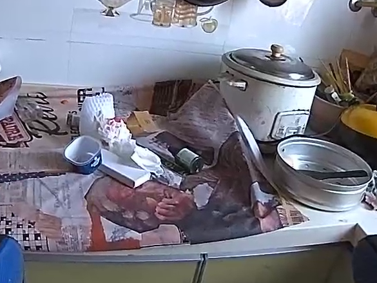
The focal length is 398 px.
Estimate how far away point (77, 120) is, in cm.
93.1
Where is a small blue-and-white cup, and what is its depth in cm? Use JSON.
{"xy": [82, 155], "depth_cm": 75.5}
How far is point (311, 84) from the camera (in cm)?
89.9
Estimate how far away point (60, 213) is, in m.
0.629
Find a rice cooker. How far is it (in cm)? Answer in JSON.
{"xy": [270, 97], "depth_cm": 88.1}
